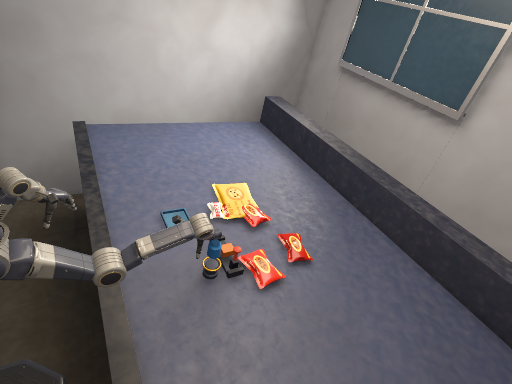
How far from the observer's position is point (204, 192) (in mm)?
1827

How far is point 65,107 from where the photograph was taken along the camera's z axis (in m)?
2.311

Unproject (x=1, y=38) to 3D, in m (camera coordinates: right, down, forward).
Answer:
(-1.601, -0.966, 1.918)

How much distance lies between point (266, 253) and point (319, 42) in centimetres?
233.2

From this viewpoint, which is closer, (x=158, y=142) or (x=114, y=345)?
(x=114, y=345)

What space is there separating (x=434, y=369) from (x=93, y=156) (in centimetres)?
206.3

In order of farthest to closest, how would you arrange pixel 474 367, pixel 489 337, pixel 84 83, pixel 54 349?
pixel 84 83 > pixel 54 349 > pixel 489 337 > pixel 474 367

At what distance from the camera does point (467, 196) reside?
198.9 centimetres

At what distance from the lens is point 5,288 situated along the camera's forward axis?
6.318 ft

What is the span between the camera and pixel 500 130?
1.791 m

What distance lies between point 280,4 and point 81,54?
1648mm

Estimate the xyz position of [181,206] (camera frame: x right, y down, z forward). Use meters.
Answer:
(-0.411, 0.080, 1.679)

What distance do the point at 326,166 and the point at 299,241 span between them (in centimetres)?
84.0

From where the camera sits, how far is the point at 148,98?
8.406ft

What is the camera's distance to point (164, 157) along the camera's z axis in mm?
2054

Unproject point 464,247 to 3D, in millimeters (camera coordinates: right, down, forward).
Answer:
(1008, 268, 1473)

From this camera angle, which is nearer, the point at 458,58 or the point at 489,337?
the point at 489,337

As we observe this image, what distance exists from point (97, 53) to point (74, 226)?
1339 millimetres

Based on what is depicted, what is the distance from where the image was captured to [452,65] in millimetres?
1908

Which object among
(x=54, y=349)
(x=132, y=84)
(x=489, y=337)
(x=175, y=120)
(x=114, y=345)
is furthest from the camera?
(x=175, y=120)

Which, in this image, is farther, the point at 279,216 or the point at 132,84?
the point at 132,84

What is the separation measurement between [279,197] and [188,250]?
0.734 meters

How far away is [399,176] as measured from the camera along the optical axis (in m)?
2.394
